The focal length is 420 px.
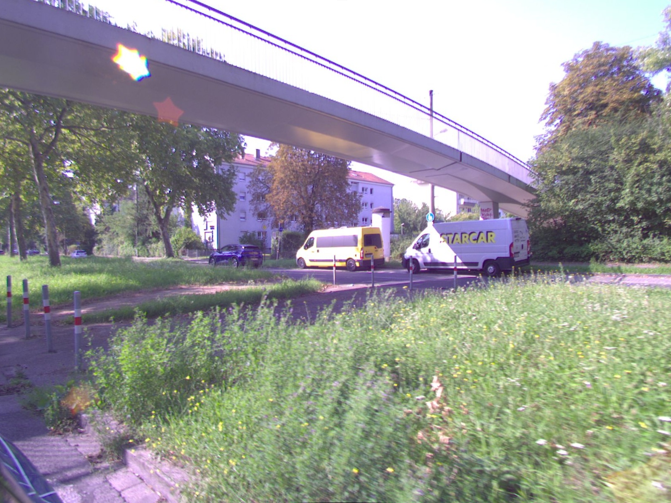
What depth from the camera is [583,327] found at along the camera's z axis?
16.2 ft

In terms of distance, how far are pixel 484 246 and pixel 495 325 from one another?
14.0 meters

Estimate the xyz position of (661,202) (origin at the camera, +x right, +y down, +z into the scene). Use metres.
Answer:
(15.56, -2.28, 19.64)

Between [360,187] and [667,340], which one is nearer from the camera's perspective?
[667,340]

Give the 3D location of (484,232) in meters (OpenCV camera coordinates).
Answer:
(6.49, -0.80, 18.11)

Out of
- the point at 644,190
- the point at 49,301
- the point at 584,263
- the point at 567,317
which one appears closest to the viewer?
the point at 567,317

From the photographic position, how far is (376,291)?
14.1 metres

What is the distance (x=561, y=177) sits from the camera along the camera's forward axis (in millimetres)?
23070

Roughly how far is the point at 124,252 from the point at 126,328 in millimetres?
68700

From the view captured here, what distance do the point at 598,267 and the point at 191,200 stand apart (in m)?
44.0

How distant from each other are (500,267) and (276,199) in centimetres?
2370

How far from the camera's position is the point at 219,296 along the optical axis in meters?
13.1

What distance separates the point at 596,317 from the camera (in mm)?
5207

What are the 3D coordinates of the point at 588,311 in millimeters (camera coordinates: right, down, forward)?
(3857, 892, 6301)

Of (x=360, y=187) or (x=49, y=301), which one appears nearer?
(x=49, y=301)

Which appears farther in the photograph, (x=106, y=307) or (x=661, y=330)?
(x=106, y=307)

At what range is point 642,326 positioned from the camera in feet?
15.8

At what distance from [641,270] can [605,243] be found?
5.40 metres

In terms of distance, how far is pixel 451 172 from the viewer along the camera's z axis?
812 inches

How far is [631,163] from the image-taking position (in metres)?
21.5

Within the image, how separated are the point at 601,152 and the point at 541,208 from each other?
4.06 metres

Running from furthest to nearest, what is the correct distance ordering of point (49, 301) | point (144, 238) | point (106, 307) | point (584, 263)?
point (144, 238) > point (584, 263) > point (49, 301) > point (106, 307)

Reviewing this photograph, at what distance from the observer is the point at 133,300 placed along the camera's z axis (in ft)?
40.4
